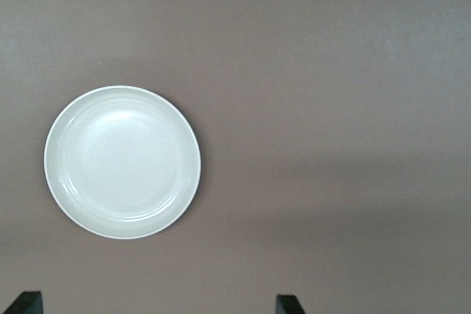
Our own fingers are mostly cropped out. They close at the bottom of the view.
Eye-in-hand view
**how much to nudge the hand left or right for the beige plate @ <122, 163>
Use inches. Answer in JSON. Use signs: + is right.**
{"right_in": -2.9}

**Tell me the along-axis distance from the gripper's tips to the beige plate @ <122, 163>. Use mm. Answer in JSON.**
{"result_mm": 365}

